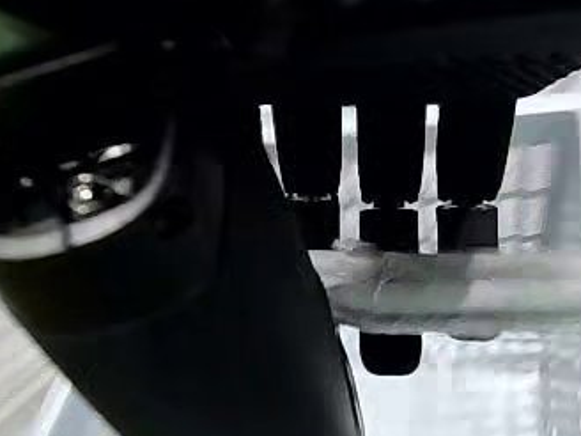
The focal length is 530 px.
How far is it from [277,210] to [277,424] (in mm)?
33

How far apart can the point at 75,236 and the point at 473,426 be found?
383mm

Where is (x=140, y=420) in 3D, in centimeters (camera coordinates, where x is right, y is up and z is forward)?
(-2.0, -2.7, 7.2)

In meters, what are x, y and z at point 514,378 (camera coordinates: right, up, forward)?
(0.176, -0.125, 0.392)

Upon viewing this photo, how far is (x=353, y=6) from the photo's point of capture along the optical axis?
2.13 inches

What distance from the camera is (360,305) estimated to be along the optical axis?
9.3 cm

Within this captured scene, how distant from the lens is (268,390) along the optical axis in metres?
0.073

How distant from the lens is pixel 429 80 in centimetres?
6.8

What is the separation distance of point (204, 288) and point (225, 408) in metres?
0.021

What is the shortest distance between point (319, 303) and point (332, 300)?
15mm

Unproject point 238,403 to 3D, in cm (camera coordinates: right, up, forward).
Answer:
(-0.7, -2.5, 7.2)

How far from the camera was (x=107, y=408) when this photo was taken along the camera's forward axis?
0.233ft

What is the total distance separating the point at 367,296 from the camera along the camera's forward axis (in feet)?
0.307

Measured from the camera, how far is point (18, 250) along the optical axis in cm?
5.5

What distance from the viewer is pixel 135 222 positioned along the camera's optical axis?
55 millimetres

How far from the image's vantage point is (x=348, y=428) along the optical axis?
8.8cm
